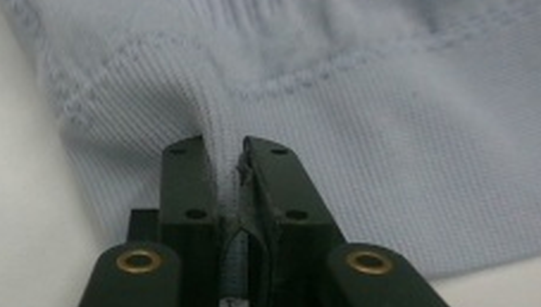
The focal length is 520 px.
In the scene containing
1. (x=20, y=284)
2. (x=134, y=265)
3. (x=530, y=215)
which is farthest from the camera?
(x=530, y=215)

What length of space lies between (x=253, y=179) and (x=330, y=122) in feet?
0.134

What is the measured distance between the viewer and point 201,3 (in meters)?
0.151

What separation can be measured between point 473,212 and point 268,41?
0.069 meters

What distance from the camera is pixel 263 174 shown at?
98 millimetres

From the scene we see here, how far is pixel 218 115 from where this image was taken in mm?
116

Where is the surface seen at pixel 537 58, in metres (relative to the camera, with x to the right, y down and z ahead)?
(0.074, -0.026, 0.162)

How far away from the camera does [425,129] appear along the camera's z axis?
0.137 metres

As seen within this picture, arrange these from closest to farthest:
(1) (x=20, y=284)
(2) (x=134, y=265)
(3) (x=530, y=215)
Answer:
(2) (x=134, y=265) < (1) (x=20, y=284) < (3) (x=530, y=215)

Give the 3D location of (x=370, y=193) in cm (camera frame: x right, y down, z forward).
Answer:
(2.3, 1.0, 12.8)

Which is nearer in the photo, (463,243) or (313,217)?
(313,217)

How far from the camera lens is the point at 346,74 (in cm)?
14.1

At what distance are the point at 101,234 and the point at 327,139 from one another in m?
0.060

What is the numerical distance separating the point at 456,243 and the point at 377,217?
0.019 metres

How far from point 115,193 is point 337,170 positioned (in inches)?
2.10

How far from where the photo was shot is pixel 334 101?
13.8 cm

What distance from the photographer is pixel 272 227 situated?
84 mm

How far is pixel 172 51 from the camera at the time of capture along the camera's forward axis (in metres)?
0.120

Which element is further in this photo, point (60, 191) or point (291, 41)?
point (291, 41)

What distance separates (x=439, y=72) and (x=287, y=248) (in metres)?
0.086

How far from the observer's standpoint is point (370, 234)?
0.122 metres

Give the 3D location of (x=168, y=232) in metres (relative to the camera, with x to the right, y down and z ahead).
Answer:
(-0.016, 0.012, 0.080)

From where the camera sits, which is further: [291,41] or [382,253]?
[291,41]
